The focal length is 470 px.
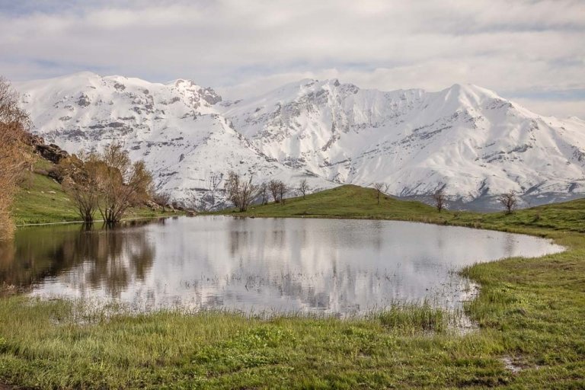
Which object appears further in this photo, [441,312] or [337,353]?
[441,312]

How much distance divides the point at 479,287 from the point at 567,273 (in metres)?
6.96

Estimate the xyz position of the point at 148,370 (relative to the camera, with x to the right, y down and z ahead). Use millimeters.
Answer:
(-5020, 6106, 16438)

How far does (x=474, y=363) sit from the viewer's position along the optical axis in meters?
16.5

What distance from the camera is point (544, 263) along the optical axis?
1735 inches

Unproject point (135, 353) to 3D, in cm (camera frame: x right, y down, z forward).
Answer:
(-598, 606, 1805)

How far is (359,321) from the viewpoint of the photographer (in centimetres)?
2466

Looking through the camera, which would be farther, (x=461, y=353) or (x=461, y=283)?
(x=461, y=283)

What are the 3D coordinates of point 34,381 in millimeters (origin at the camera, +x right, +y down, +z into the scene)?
(-8243, 5954, 15109)

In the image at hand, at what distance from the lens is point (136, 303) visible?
32.3 m

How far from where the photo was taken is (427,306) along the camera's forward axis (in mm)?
27609

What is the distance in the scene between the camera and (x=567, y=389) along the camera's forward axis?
13438mm

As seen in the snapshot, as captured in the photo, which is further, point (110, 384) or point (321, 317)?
point (321, 317)

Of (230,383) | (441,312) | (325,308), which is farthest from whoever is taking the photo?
(325,308)

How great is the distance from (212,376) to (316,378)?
3579 mm

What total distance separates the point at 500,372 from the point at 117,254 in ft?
165

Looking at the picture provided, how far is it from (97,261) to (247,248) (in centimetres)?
2072

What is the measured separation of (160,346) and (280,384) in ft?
21.8

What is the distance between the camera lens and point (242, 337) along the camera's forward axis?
789 inches

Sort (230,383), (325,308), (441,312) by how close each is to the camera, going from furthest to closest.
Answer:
1. (325,308)
2. (441,312)
3. (230,383)

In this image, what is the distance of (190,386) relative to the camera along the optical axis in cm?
1480

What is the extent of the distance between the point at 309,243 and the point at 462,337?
5268 centimetres

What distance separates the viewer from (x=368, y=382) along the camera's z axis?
14703mm
